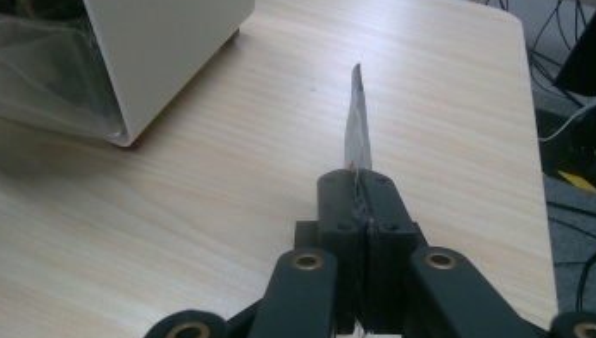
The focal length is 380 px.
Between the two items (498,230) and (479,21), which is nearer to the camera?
(498,230)

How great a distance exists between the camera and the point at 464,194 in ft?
0.685

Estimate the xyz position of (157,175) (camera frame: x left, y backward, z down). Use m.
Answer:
(0.073, -0.199, 0.003)

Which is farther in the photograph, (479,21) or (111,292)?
(479,21)

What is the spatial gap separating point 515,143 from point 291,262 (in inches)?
8.96

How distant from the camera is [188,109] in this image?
0.234m

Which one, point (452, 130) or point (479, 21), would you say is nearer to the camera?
point (452, 130)

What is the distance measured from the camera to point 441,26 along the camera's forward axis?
34.0cm

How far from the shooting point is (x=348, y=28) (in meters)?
0.320

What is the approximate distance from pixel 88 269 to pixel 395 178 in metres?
0.158

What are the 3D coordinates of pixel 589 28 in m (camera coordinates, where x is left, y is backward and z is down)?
(-0.825, -1.014, -0.397)

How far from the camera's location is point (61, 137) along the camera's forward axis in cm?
21.1

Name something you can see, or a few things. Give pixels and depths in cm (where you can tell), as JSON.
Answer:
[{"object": "thin clear sheet", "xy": [355, 126]}, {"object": "white box", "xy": [157, 37], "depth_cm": 17.8}]

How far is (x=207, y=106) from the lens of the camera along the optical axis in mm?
237

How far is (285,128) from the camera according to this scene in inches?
9.08

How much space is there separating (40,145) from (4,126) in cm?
2.7

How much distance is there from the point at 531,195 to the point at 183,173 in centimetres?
19.8

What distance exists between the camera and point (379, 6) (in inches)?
13.95
